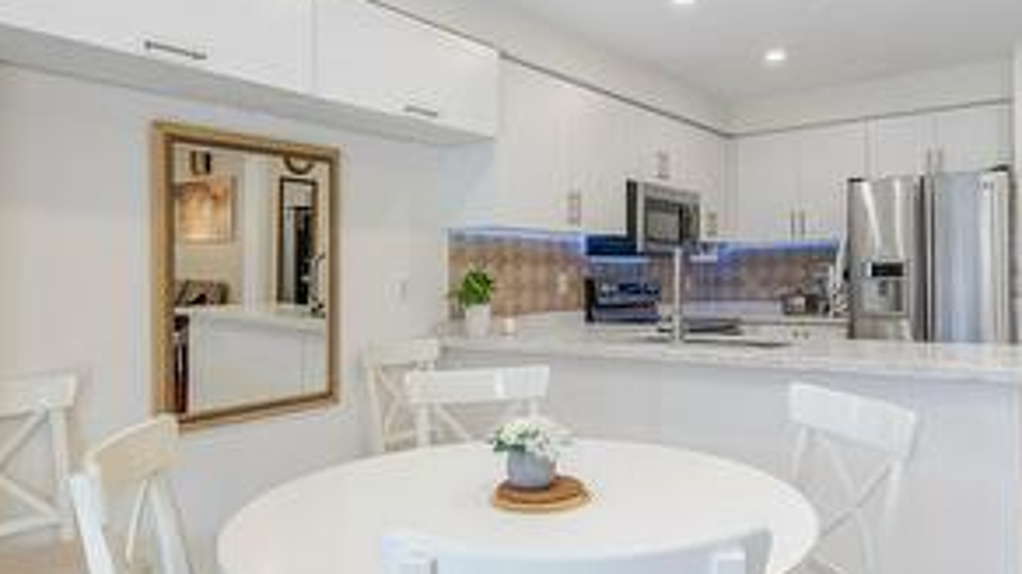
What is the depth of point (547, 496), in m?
1.56
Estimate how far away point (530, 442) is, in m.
1.55
